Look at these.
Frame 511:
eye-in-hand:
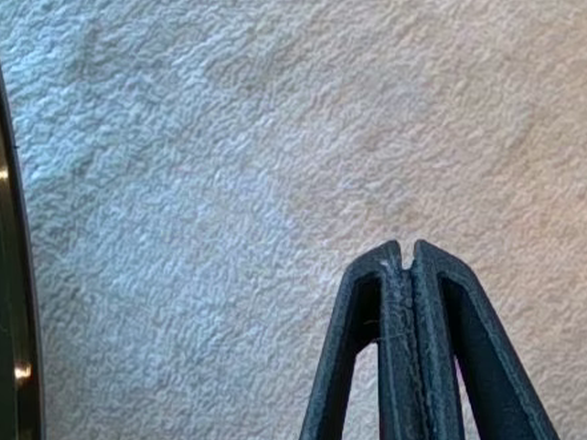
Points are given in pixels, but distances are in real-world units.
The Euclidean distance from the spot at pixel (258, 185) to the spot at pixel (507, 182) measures 0.19 m.
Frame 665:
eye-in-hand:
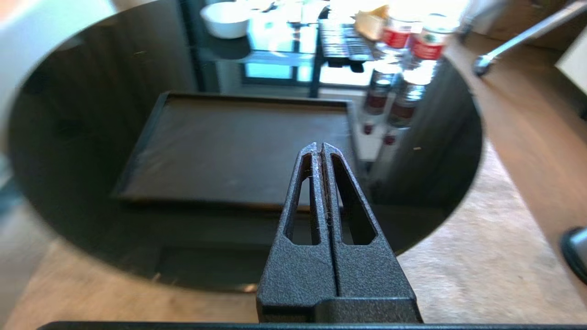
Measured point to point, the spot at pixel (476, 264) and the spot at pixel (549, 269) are 0.27 m apart.
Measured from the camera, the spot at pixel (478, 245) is 0.96 m away.
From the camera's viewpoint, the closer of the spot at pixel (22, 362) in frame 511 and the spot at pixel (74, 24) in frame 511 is the spot at pixel (22, 362) in frame 511.
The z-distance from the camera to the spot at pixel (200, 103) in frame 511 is 0.68 m.
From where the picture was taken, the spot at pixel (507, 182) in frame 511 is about 0.66 m away.
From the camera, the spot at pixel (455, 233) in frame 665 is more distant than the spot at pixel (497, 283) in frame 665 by 0.16 m.
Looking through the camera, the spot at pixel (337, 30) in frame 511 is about 0.68 m away.
